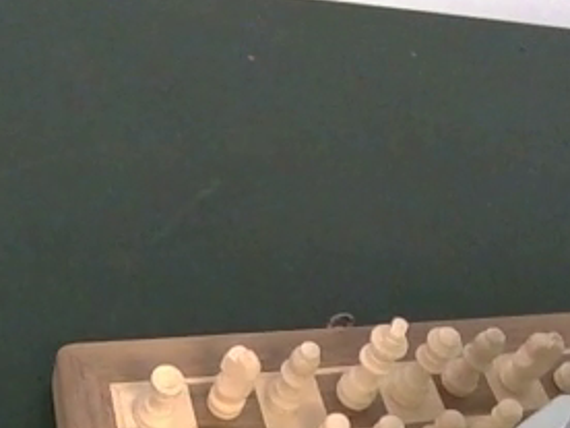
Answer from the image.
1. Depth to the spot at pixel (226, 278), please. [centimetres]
Approx. 42.9 cm.
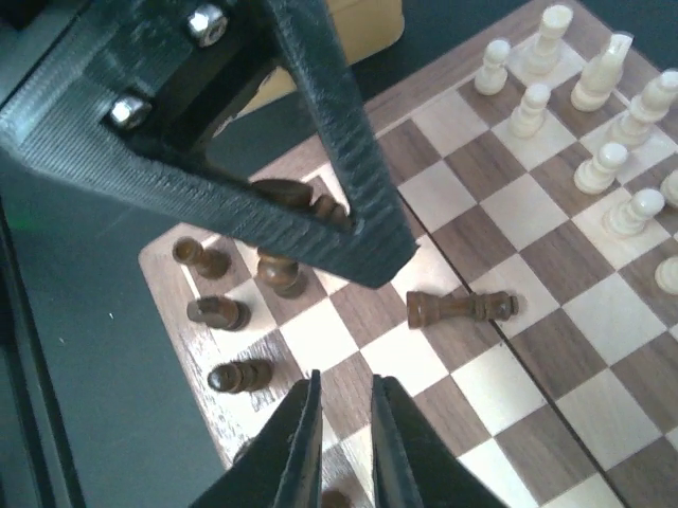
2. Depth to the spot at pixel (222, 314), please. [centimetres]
Approx. 18.6 cm.
